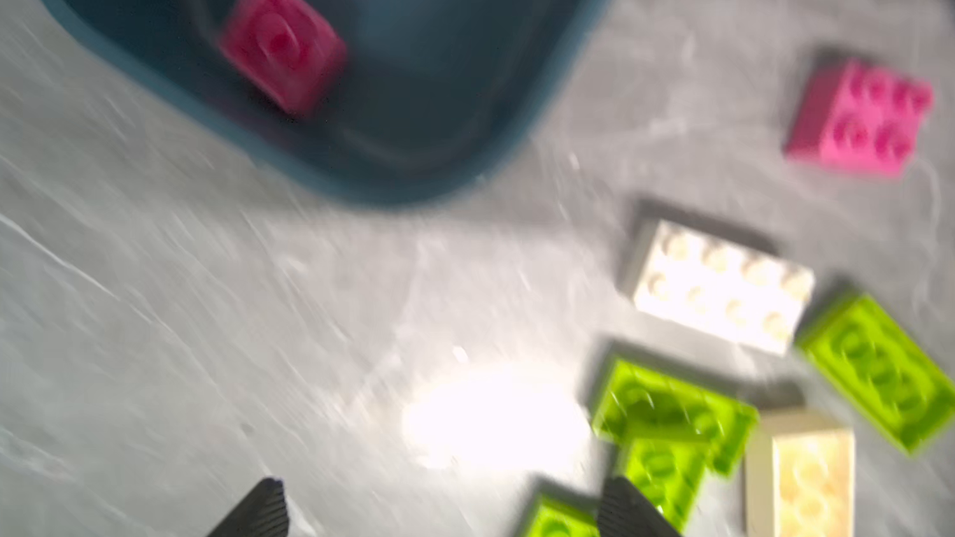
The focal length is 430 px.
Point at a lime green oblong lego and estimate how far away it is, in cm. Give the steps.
Location: (643, 397)
Edges: (600, 394), (745, 446)
Apparent size = sqrt((745 - 600)^2 + (446 - 394)^2) = 154 px
Real size ≈ 6.5 cm
Depth = focal length * real size / apparent size = 430 * 6.5 / 154 = 18.1 cm
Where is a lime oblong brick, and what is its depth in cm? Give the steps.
Location: (855, 341)
Edges: (826, 312), (938, 431)
Apparent size = sqrt((938 - 826)^2 + (431 - 312)^2) = 163 px
Real size ≈ 6.7 cm
Depth = focal length * real size / apparent size = 430 * 6.7 / 163 = 17.7 cm
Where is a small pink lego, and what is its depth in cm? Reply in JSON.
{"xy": [863, 110], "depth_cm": 15.6}
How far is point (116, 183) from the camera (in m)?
0.191
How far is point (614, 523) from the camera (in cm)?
9.0
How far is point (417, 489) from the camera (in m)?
0.204
